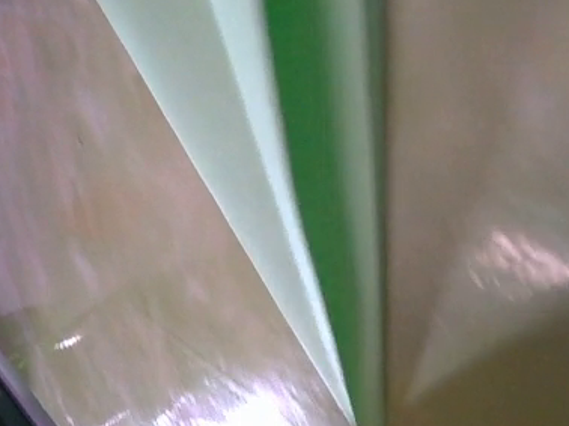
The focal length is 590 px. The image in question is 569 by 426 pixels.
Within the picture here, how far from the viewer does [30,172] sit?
0.573ft

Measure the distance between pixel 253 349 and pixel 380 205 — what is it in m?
0.045

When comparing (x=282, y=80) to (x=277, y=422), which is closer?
(x=282, y=80)

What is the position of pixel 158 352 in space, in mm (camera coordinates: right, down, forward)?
(-30, 33, 138)

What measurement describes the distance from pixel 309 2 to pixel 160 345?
0.094 meters

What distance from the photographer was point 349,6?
6.3cm

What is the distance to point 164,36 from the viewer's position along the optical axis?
9.5cm

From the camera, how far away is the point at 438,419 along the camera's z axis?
0.233 feet

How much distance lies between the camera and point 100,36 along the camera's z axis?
113 mm

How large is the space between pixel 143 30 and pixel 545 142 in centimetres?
7.1

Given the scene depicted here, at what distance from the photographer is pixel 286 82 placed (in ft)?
0.241

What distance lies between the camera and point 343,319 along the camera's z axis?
0.256ft

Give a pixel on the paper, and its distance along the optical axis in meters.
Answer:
(313, 163), 0.074 meters

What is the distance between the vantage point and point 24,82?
0.155 m

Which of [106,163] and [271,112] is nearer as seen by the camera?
[271,112]

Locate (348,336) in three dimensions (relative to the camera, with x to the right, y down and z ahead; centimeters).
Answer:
(0.9, 1.7, 7.9)

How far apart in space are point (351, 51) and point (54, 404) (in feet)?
0.779

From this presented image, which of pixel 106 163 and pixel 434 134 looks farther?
pixel 106 163
